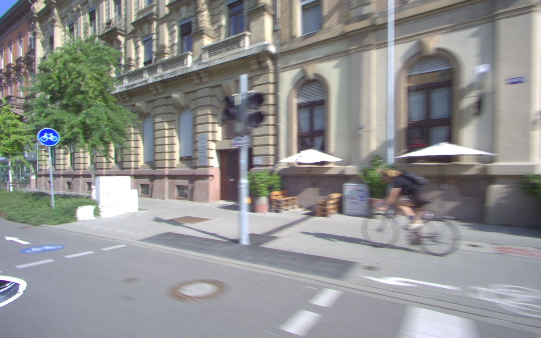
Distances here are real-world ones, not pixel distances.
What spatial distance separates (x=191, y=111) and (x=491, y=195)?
1335 centimetres

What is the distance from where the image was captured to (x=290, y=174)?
36.8ft

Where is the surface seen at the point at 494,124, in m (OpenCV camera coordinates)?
(6.28, -1.36, 7.79)

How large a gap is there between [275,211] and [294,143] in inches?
112

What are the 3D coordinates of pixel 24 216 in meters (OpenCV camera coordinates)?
(-8.53, 1.42, 9.56)

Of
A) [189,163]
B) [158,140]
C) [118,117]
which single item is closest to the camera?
[118,117]

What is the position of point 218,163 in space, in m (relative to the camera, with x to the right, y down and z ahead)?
(-2.65, -0.52, 13.93)

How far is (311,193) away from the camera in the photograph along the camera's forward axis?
10863mm

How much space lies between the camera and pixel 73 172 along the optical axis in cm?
2166

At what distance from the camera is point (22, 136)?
54.2 ft

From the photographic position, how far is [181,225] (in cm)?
820

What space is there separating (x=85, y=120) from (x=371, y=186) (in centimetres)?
1047

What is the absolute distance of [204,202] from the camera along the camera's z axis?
13477 mm

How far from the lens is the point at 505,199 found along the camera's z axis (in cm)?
747

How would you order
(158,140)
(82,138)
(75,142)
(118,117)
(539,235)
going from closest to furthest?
(539,235) → (82,138) → (118,117) → (75,142) → (158,140)

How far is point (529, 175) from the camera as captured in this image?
23.7 ft

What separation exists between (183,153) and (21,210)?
23.4 ft

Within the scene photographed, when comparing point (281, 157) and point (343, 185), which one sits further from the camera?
point (281, 157)

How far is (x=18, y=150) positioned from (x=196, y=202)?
12.7 meters

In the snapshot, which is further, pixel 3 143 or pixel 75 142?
pixel 3 143

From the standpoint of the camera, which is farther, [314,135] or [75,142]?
[75,142]

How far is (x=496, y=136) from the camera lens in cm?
776

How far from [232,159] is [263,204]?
4.32 metres
